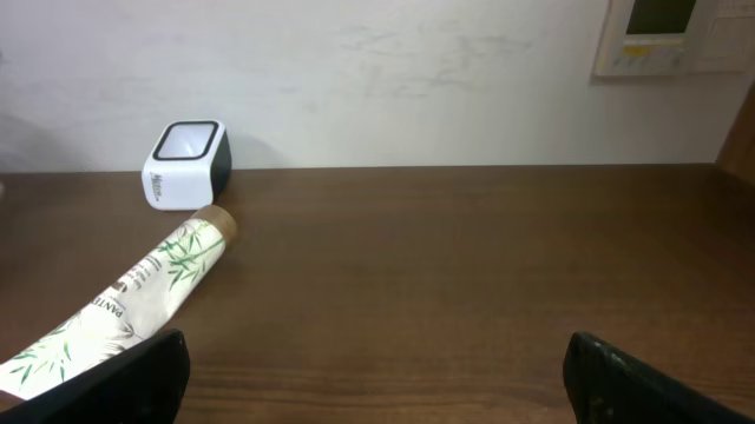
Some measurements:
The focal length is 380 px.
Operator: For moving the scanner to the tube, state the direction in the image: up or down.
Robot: down
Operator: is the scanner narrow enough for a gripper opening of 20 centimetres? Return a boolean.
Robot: true
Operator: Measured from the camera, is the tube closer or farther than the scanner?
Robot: closer
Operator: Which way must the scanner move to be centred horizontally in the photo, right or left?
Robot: right
